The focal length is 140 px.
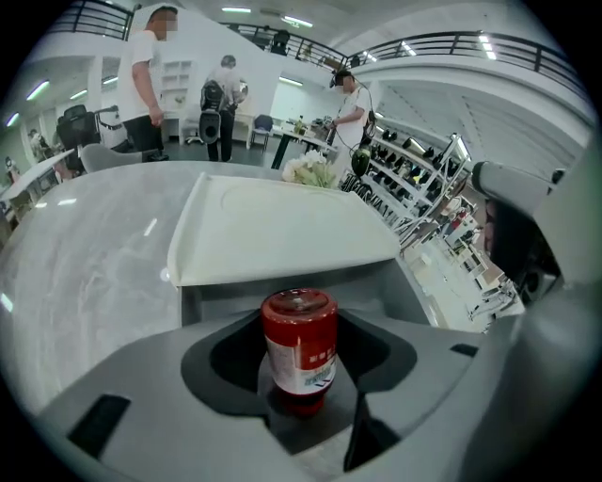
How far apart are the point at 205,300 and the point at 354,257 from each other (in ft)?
0.518

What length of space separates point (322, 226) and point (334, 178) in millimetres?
260

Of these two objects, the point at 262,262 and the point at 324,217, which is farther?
the point at 324,217

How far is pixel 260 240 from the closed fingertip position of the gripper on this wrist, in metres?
0.067

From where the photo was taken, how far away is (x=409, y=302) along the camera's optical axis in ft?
0.487

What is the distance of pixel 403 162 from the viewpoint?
87.01 inches

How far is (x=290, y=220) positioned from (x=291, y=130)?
5.783 ft

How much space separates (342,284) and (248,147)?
145.99 inches

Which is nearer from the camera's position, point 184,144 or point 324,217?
point 324,217

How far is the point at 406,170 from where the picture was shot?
7.058 feet

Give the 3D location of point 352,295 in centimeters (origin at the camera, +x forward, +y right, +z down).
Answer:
(18.6, 7.4, 7.7)

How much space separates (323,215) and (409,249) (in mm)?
2982

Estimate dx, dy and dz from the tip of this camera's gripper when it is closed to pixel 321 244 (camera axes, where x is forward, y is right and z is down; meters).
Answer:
(0.022, 0.012, -0.050)

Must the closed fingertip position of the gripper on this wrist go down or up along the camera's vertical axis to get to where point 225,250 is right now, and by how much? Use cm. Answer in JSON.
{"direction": "up", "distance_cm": 4.6}

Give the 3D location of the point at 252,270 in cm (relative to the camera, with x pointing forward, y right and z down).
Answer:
(9.5, -3.3, 2.1)

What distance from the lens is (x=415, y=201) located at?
5.390ft

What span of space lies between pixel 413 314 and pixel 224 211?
0.248 meters

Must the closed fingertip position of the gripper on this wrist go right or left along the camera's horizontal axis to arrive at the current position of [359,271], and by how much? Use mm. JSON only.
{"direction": "right", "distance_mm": 78}

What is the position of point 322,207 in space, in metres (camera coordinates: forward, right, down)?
(0.173, 0.028, -0.041)

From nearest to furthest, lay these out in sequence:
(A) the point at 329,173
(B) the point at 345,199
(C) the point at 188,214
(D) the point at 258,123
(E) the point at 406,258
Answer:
(C) the point at 188,214
(B) the point at 345,199
(A) the point at 329,173
(E) the point at 406,258
(D) the point at 258,123

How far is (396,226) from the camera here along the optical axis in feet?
6.158

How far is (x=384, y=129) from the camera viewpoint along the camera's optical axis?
2450 mm

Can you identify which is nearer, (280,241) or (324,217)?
(280,241)

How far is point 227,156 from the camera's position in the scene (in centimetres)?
204.6

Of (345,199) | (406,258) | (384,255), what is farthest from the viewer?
(406,258)

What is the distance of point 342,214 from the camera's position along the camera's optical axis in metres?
0.179

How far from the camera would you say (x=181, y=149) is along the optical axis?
6.894 feet
